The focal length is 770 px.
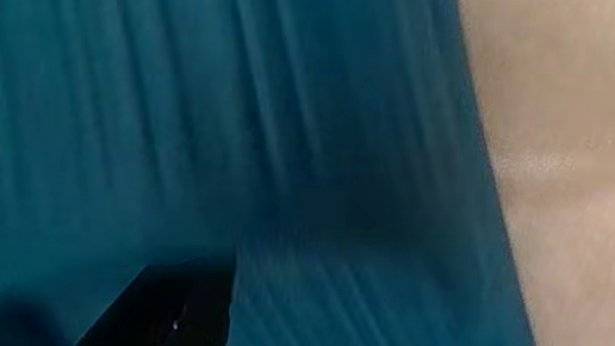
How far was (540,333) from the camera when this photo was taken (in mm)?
173

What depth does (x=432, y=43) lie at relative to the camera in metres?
0.14

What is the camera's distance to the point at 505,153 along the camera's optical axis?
15.5 centimetres

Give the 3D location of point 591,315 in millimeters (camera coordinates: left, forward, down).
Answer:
(-65, 168, 32)

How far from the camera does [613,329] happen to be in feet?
0.55

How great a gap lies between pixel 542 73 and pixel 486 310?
0.05 meters

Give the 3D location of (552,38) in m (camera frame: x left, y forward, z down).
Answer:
(-0.046, 0.143, -0.026)

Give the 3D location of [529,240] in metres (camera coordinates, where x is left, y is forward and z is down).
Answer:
(-0.048, 0.163, 0.014)

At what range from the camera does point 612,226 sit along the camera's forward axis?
6.18 inches

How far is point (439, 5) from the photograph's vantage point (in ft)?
0.46

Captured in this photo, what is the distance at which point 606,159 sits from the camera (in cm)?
15.1

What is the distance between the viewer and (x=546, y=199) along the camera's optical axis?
157 millimetres

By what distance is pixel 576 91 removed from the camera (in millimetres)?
146
